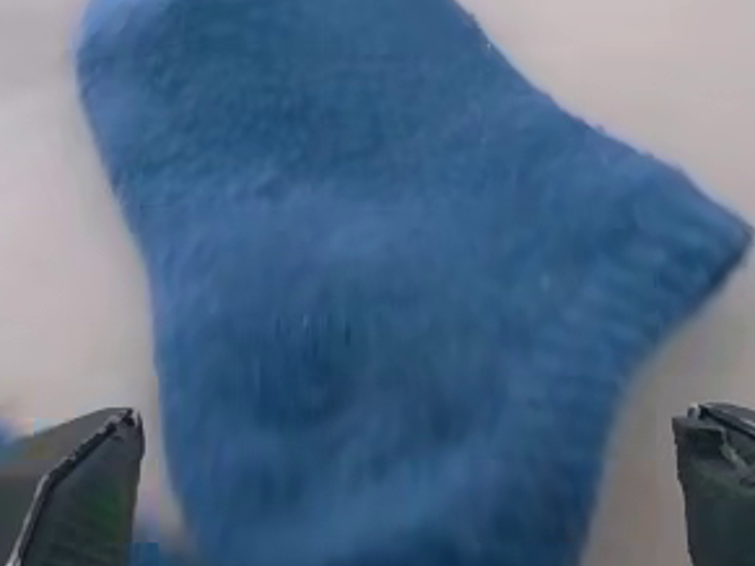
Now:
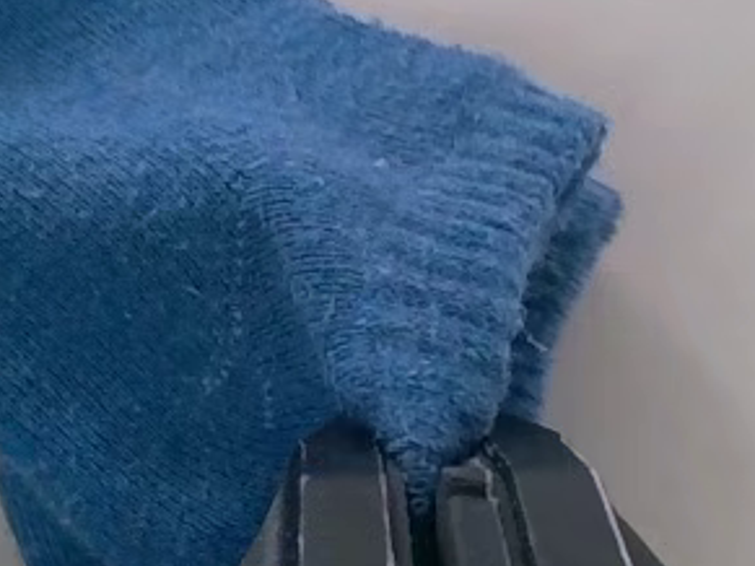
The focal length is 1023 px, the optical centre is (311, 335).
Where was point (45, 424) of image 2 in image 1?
moved
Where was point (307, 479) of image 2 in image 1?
on the gripper
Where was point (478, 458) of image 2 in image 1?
on the gripper
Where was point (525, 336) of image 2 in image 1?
on the gripper
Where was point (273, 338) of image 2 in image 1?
moved
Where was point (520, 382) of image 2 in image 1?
on the gripper
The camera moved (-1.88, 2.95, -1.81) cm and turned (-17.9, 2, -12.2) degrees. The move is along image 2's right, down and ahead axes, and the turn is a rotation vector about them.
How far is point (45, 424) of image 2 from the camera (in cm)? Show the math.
Same point in image 1: it moved, so can't triangulate
Depth ~ 11.0 cm
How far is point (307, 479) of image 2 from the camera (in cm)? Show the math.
Same point in image 1: it moves with the camera, so can't triangulate
Depth ~ 7.5 cm
